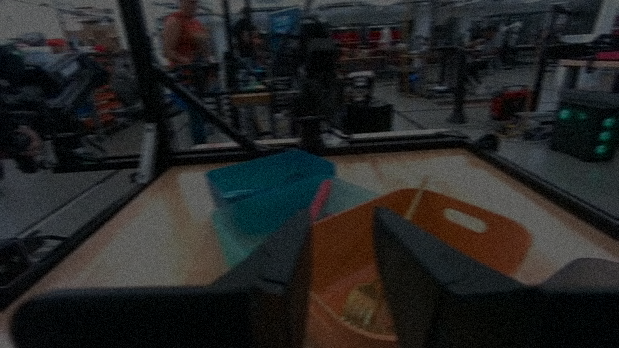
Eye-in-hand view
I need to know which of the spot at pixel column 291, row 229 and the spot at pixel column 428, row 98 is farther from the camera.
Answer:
Of the spot at pixel column 291, row 229 and the spot at pixel column 428, row 98, the one farther from the camera is the spot at pixel column 428, row 98.
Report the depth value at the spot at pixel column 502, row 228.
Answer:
Looking through the camera, the spot at pixel column 502, row 228 is about 0.30 metres away.
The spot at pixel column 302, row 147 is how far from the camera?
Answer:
From the lens, the spot at pixel column 302, row 147 is about 0.76 metres away.
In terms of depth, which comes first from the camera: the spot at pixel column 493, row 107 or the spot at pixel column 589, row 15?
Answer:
Between the spot at pixel column 493, row 107 and the spot at pixel column 589, row 15, the one closer to the camera is the spot at pixel column 589, row 15.
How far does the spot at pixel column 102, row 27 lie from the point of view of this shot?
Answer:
The spot at pixel column 102, row 27 sits 3.89 metres from the camera.
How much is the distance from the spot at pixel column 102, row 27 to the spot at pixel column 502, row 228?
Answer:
distance from the spot at pixel column 102, row 27 to the spot at pixel column 502, row 228 is roughly 4.92 metres
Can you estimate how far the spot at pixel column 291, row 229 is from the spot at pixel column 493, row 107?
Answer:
Measured in 3D, the distance from the spot at pixel column 493, row 107 to the spot at pixel column 291, row 229 is 4.33 metres.
